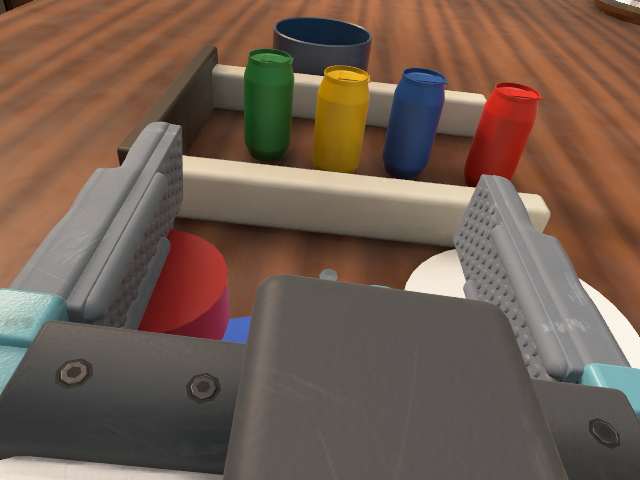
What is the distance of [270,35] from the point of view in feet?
2.28

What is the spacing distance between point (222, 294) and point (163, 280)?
0.02m

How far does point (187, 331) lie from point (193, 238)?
0.116 ft

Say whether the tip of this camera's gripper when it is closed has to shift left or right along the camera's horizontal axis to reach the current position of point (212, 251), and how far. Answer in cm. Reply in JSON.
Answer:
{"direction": "left", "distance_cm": 3.6}

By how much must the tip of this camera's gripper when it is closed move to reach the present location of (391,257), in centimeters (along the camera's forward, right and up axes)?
(16.6, 4.6, -3.0)

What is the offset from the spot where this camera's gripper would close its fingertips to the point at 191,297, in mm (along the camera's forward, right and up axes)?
(-27, -38, -34)

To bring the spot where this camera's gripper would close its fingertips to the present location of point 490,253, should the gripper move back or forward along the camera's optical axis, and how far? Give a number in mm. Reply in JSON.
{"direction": "back", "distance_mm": 19}

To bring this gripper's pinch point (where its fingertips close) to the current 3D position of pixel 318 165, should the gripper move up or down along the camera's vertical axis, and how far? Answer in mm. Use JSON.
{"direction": "up", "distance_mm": 43}

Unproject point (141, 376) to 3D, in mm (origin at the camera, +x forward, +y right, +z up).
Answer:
(67, -25, -19)

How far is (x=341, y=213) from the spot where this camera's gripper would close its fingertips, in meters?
0.16

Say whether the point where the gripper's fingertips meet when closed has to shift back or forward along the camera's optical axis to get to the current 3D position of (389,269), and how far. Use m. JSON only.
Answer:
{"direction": "forward", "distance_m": 0.156}

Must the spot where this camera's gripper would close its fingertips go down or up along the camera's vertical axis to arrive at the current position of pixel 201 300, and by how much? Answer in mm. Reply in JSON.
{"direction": "down", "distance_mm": 34}

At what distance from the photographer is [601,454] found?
0.229 feet

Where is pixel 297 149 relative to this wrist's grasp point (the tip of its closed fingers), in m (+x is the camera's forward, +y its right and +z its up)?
(0.273, -0.023, 0.064)

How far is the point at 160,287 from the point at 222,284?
1.7 cm

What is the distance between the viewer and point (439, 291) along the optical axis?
0.959ft

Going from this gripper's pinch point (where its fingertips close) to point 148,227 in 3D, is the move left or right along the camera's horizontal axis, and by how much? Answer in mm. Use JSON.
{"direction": "left", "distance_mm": 47}

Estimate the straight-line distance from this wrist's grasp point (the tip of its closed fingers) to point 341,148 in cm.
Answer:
21.9

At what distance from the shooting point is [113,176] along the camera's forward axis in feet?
0.38

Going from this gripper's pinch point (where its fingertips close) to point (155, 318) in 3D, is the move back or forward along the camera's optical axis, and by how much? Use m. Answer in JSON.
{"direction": "back", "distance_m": 0.034}
